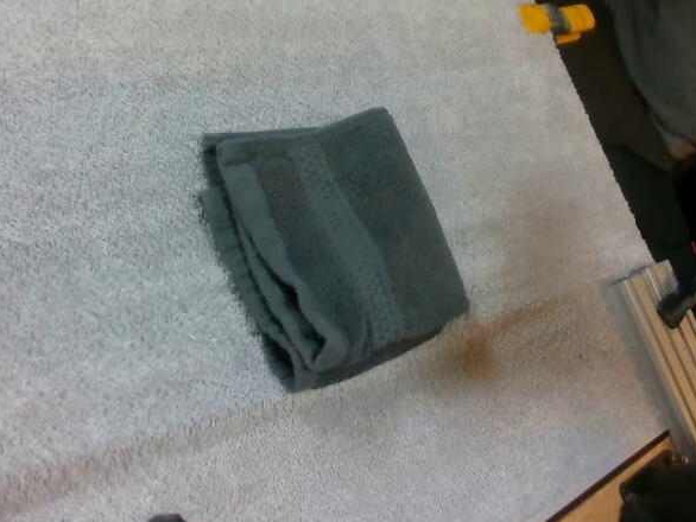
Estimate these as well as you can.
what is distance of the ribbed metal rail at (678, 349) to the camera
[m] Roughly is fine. 0.50 metres.
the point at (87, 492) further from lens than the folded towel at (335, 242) No.
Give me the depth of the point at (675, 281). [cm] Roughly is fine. 53 centimetres.
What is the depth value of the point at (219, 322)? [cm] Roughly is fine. 33 centimetres.
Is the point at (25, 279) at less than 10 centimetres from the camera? No.
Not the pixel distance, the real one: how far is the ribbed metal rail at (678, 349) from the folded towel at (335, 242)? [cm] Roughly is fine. 29 centimetres.
